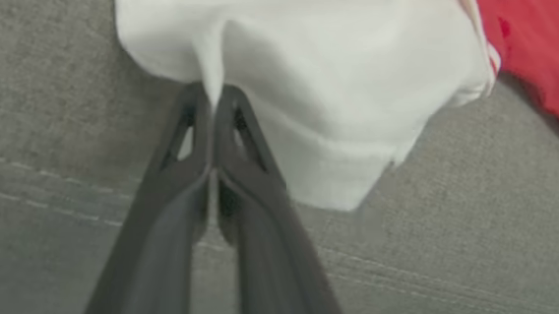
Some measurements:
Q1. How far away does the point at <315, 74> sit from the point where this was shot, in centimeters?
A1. 10.9 cm

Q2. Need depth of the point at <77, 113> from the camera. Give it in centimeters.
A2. 10.0 cm

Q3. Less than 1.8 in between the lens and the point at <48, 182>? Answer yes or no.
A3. No

